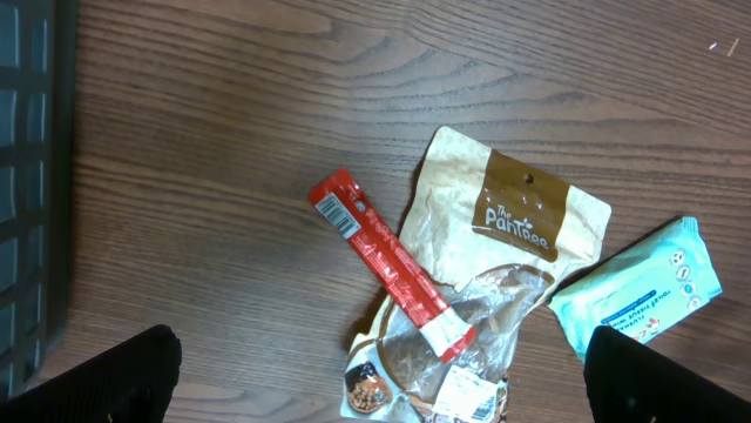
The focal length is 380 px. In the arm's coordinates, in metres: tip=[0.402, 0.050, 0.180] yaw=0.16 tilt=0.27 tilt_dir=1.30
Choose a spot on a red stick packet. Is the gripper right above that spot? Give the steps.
Red stick packet: pixel (337, 197)
Going straight down, the gripper lands at: (347, 208)
Error right in the image: about -0.006 m
Error up in the image: about 0.007 m
Image right, in the arm's axes = (cos(yaw), sin(yaw)) = (cos(0.16), sin(0.16)) = (0.987, 0.159)
Image up, in the arm's axes = (-sin(yaw), cos(yaw)) = (-0.159, 0.987)
Move = error right * image right + error up * image up = -0.006 * (0.987, 0.159) + 0.007 * (-0.159, 0.987) = (-0.007, 0.006) m
New position = tip + move = (0.402, 0.050) + (-0.007, 0.006) = (0.395, 0.056) m
Length of the move = sqrt((-0.007)^2 + 0.006^2) = 0.009 m
Lined up (within 0.02 m)? 0.009 < 0.02, so yes
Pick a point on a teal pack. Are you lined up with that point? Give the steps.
Teal pack: pixel (655, 282)
Going straight down, the gripper lands at: (347, 208)
Error right in the image: about 0.240 m
Error up in the image: about -0.060 m
Image right, in the arm's axes = (cos(yaw), sin(yaw)) = (cos(0.16), sin(0.16)) = (0.987, 0.159)
Image up, in the arm's axes = (-sin(yaw), cos(yaw)) = (-0.159, 0.987)
Move = error right * image right + error up * image up = 0.240 * (0.987, 0.159) + (-0.060) * (-0.159, 0.987) = (0.246, -0.021) m
New position = tip + move = (0.402, 0.050) + (0.246, -0.021) = (0.648, 0.029) m
Length of the move = sqrt(0.246^2 + (-0.021)^2) = 0.247 m
Lined up (within 0.02 m)? 0.247 >= 0.02, so no
